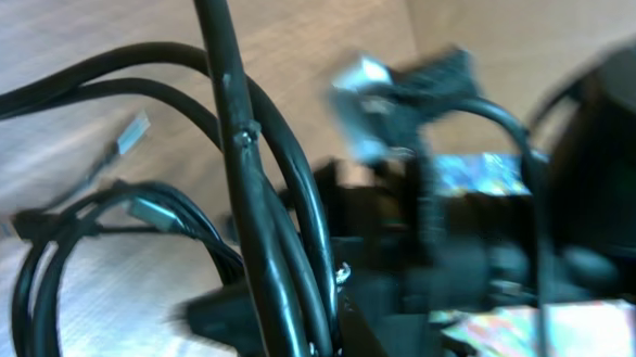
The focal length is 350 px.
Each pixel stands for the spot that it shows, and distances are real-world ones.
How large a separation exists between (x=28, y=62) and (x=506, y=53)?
0.74 metres

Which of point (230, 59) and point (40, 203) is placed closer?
point (230, 59)

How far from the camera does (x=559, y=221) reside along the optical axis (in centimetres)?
13.3

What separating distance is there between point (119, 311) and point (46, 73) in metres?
0.16

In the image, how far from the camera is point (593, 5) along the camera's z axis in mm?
585

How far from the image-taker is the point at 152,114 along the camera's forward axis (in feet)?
0.87

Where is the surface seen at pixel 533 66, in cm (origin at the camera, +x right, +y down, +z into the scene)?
(42.4, -22.0, 67.3)

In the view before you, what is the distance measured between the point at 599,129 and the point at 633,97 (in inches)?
0.48

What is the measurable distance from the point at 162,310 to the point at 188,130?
142 mm

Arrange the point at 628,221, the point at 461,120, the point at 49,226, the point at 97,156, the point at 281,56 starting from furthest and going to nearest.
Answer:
the point at 461,120 > the point at 281,56 > the point at 97,156 > the point at 49,226 > the point at 628,221

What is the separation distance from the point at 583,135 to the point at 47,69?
273mm

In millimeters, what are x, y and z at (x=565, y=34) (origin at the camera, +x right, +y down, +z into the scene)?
(455, -265, 623)

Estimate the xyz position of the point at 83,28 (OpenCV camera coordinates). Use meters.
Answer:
(-0.150, -0.096, 0.229)

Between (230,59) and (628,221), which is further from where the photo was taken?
(628,221)

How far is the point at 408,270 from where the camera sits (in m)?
0.12

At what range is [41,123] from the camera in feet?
0.69

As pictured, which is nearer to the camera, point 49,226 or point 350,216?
point 350,216

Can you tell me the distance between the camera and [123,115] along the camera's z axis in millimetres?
249

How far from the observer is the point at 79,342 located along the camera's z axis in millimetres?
226

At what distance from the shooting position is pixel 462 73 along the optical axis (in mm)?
112

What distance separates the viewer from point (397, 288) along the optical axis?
0.12m

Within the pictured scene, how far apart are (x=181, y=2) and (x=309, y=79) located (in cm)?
17.6

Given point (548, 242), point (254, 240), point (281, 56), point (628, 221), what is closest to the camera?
point (254, 240)
